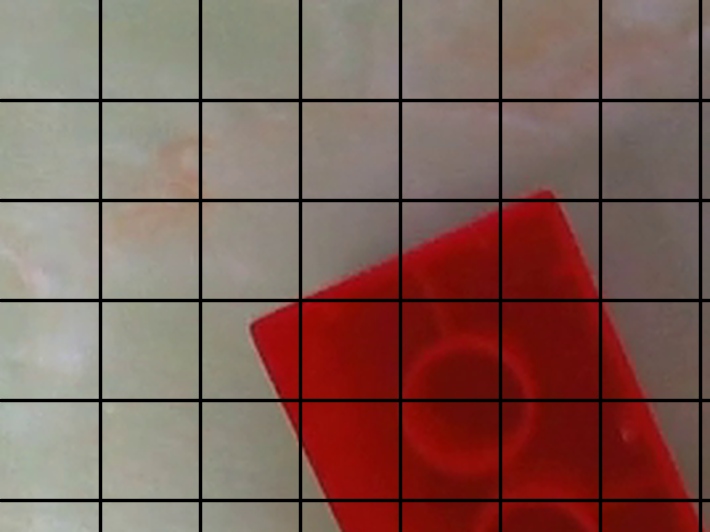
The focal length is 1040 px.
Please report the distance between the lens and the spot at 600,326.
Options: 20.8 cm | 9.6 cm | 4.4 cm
9.6 cm
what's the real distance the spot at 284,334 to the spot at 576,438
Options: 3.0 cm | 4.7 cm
3.0 cm
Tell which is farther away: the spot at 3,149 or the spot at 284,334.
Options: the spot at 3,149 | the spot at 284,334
the spot at 3,149
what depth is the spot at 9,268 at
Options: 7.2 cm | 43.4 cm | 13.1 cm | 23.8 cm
13.1 cm
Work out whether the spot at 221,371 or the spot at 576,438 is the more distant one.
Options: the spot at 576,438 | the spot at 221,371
the spot at 221,371
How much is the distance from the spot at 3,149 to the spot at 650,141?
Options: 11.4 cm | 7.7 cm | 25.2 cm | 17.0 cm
7.7 cm
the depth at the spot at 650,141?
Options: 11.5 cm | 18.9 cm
11.5 cm
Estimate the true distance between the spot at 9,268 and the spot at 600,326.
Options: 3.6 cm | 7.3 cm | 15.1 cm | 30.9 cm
7.3 cm
